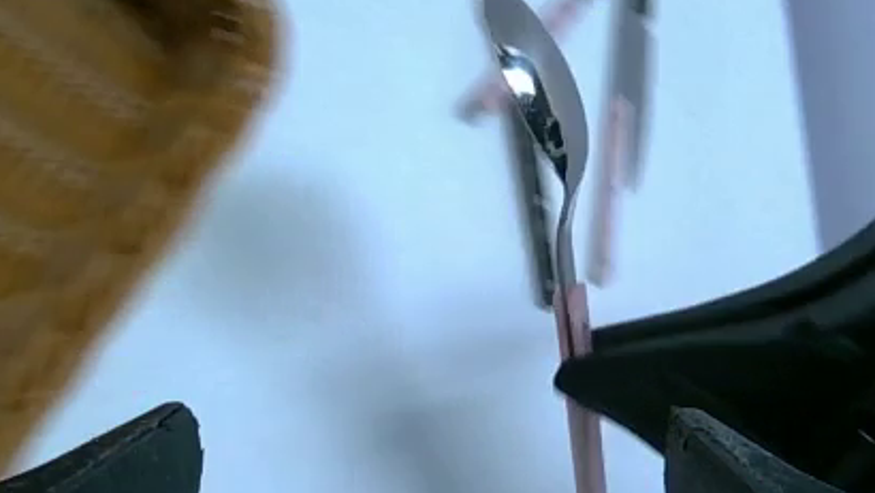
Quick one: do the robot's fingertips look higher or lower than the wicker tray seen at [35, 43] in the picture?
lower
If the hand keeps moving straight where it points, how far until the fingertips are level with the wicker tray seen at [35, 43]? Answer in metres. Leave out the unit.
0.160
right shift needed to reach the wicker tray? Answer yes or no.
no
